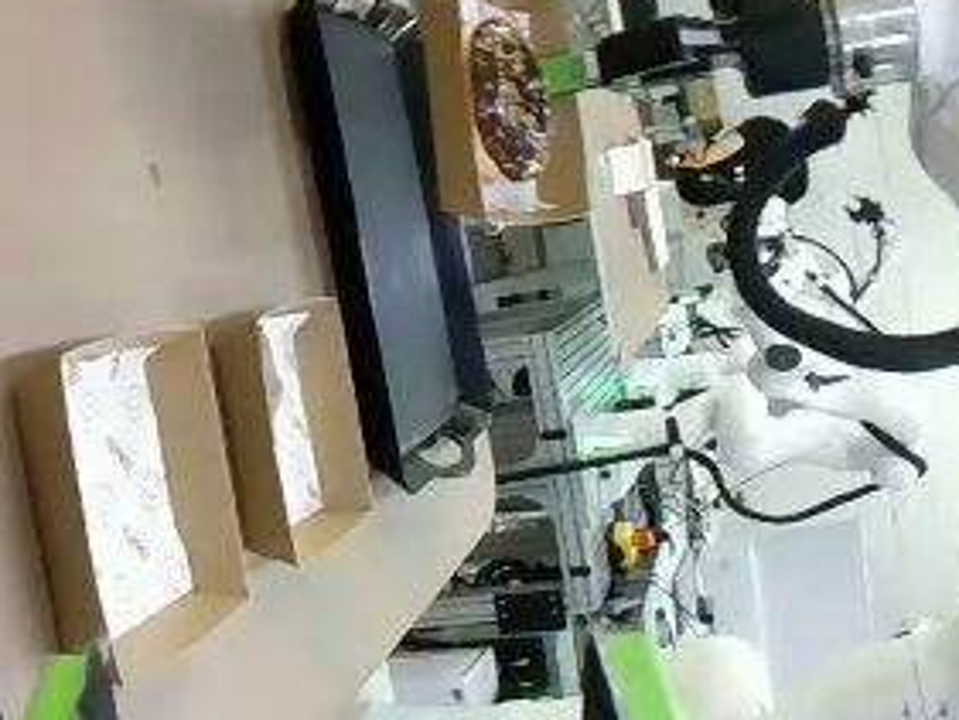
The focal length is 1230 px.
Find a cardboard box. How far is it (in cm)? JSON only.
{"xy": [175, 360], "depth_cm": 62.0}
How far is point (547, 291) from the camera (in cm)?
297.5
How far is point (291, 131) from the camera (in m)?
0.851
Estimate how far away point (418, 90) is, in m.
1.154
